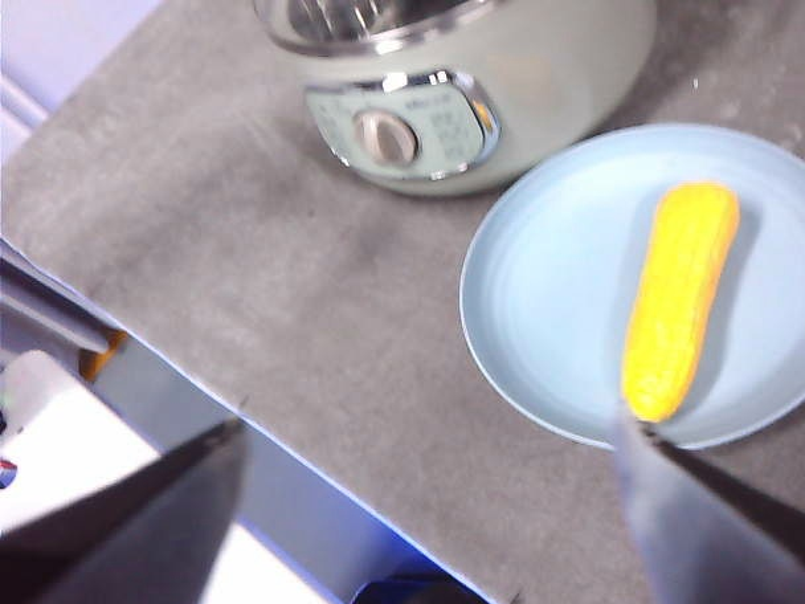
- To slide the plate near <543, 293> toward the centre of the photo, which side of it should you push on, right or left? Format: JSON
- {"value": "right"}
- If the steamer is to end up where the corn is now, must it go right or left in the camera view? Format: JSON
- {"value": "right"}
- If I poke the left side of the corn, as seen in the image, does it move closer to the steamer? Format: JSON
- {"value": "no"}
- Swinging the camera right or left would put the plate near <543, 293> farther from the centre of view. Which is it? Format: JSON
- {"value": "left"}
